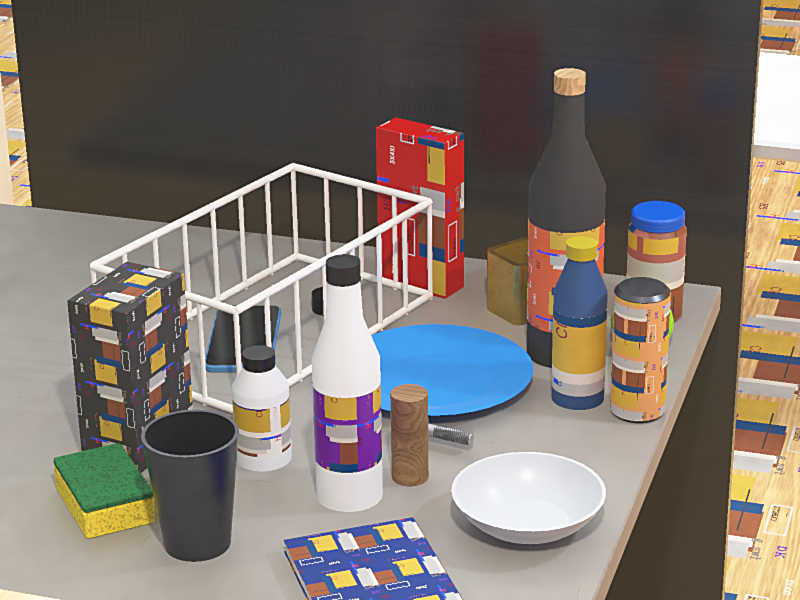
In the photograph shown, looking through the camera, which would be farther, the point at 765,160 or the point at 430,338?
the point at 765,160

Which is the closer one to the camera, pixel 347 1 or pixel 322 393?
pixel 322 393

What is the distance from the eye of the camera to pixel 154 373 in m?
1.838

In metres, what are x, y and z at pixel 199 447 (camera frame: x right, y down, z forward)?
(-0.174, 0.128, 1.738)

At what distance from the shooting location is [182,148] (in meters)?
2.454

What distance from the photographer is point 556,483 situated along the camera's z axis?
179.3 cm

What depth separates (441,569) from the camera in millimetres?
1675

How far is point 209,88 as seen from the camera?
7.900ft

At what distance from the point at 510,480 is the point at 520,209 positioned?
0.613m

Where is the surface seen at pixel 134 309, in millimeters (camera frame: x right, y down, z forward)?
(-237, 8, 1788)

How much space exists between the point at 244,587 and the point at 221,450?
117 mm

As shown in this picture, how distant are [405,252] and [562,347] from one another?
25.8cm

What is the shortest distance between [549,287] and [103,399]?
0.461 meters

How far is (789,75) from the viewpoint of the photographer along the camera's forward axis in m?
3.259

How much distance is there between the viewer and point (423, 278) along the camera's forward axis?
2187 mm

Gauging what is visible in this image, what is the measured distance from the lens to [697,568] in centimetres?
247.9

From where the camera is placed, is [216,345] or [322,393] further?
[216,345]

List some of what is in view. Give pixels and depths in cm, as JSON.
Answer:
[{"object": "can", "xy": [640, 349], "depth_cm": 188.4}, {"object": "bowl", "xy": [528, 496], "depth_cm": 179.4}]
